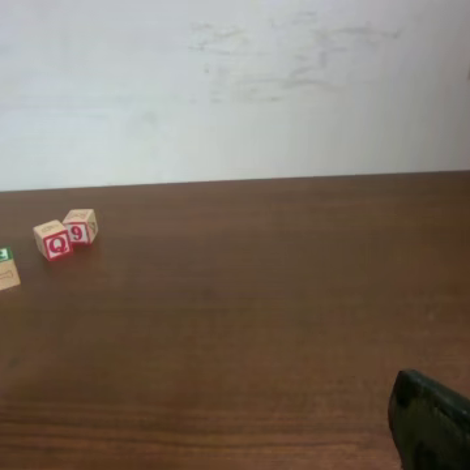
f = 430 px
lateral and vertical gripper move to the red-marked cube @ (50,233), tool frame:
Left 14.7 centimeters, down 11.8 centimeters.
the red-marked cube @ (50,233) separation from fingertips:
39.2 centimeters.
